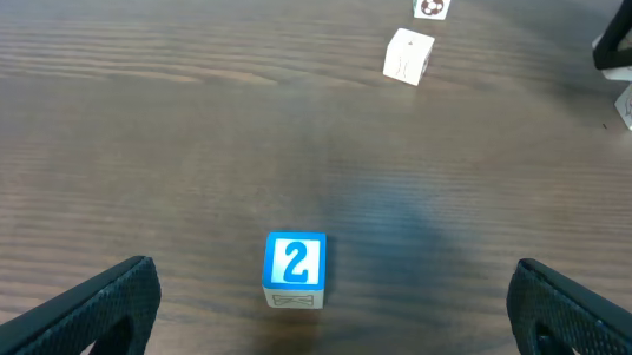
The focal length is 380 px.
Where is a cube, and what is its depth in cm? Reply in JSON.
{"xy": [410, 46], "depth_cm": 29.7}
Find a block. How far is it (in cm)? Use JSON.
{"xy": [295, 248], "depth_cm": 19.0}
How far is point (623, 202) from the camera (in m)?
0.25
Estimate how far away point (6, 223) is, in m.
0.23
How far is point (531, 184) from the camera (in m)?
0.26
